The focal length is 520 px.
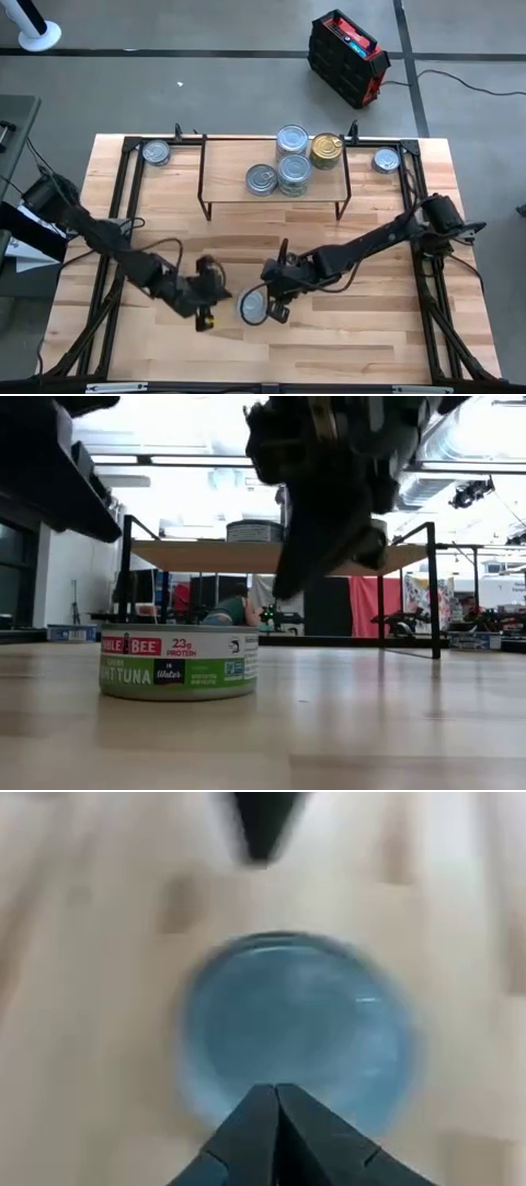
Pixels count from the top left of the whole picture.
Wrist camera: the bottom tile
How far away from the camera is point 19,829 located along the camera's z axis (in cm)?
25.5

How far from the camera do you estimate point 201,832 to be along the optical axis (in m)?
0.27

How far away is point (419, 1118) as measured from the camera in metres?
0.21

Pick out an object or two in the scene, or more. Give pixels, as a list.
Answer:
- wrists [277, 1183]

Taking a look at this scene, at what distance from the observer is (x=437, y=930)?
259 mm

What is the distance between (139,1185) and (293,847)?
0.18 m

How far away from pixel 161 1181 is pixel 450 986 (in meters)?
0.15

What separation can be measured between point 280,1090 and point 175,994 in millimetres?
126

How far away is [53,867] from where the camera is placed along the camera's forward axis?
0.25m

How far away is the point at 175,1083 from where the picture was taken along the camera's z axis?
0.20 meters

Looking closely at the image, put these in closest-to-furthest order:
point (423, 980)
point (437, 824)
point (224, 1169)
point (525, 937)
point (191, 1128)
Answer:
1. point (224, 1169)
2. point (191, 1128)
3. point (423, 980)
4. point (525, 937)
5. point (437, 824)

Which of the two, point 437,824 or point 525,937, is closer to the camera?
point 525,937

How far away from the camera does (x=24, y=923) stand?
0.744 ft

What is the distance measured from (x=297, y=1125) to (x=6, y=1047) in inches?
6.15

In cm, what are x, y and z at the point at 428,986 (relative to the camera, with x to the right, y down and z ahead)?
(7.5, -0.1, 24.1)

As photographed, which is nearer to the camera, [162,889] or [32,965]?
[32,965]

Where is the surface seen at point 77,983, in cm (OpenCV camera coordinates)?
(-8.0, -0.2, 21.6)

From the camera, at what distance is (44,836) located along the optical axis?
25.5 centimetres
